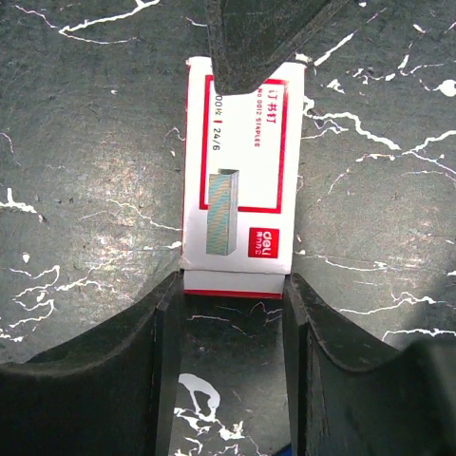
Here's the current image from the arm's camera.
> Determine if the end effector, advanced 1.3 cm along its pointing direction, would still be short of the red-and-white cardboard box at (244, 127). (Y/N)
Y
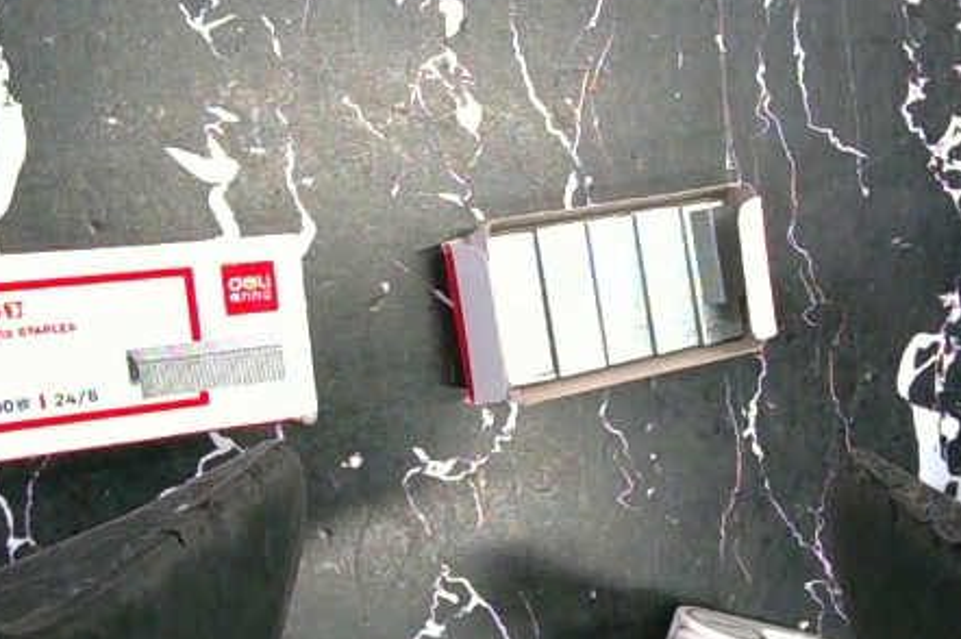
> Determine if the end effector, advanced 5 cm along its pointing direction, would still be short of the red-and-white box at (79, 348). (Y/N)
N
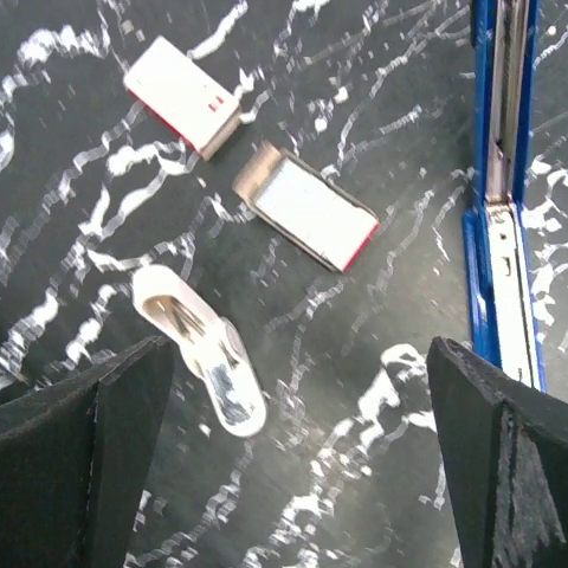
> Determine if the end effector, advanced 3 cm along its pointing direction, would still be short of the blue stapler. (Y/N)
Y
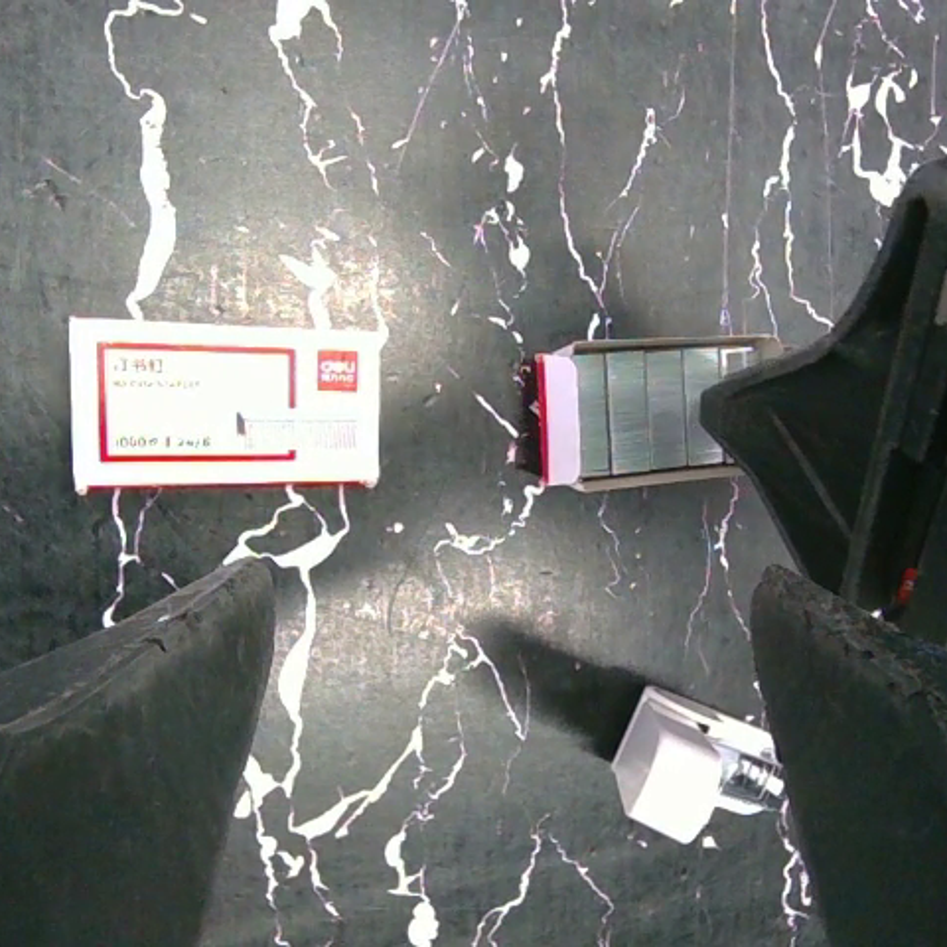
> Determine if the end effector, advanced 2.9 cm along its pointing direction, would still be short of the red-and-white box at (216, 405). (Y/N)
Y
